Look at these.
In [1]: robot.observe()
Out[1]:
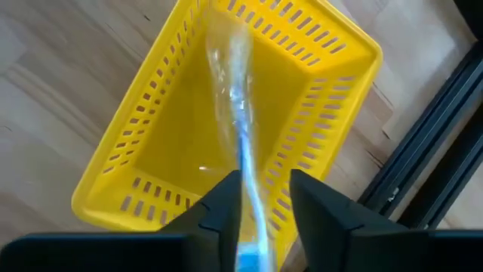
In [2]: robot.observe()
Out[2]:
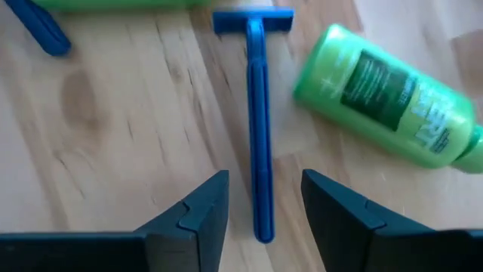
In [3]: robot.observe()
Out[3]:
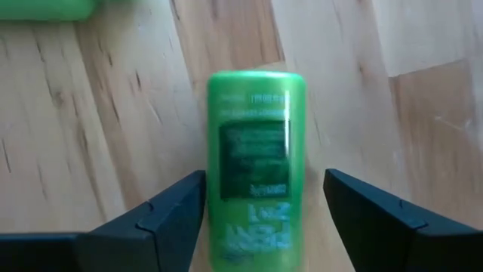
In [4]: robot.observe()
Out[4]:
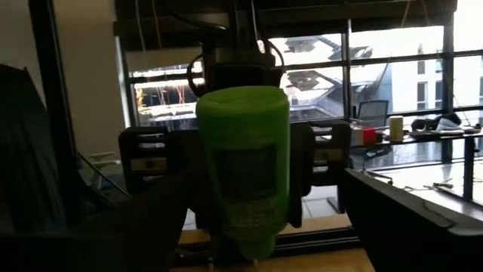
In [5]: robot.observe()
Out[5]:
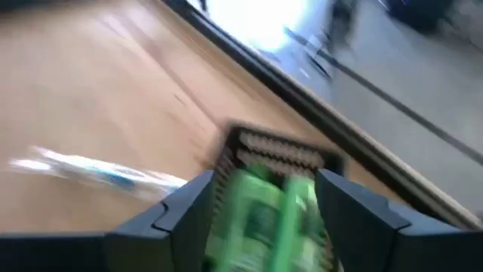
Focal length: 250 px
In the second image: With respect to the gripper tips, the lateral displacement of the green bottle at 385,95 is 5 cm right.
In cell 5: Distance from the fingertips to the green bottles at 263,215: 8 cm.
